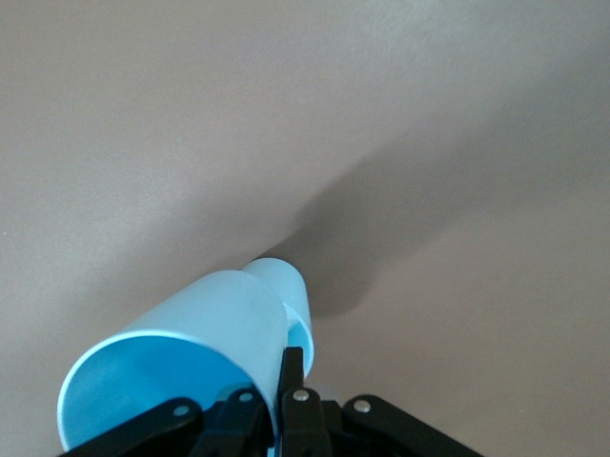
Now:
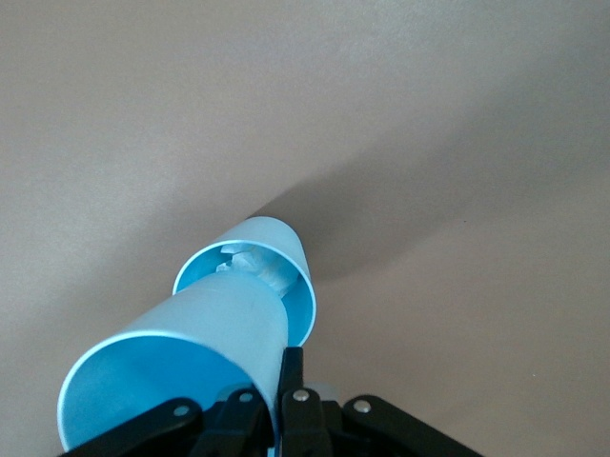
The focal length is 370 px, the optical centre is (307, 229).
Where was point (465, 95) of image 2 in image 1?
[458, 156]
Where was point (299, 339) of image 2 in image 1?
hidden
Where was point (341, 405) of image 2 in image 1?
on the gripper
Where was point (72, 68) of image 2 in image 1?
[106, 124]
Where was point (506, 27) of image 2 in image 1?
[496, 97]
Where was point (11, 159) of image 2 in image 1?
[49, 200]
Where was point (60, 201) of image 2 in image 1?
[89, 237]
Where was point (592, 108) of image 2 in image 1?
[576, 170]
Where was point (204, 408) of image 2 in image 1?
on the gripper
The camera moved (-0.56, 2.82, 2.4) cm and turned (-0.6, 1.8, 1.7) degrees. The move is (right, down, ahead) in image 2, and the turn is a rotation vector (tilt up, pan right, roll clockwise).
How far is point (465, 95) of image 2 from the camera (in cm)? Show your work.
In image 1: (458, 156)
Lens distortion: small
With the camera's turn undone = (458, 156) rotated by (0.6, -1.8, -1.7) degrees = (443, 149)
Disparity in y = 149 - 95 = 54 px
Pixels from centre = 149 - 229 = -80 px
Depth = (focal length * move down - pixels from centre * move ahead) / disparity = (370 * 2.82 - (-80) * 2.4) / 54 = (1043.4 - (-192)) / 54 = 1235.4 / 54 = 22.9 cm
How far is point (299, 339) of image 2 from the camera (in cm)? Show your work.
In image 1: hidden, so can't triangulate
Depth: about 20.7 cm
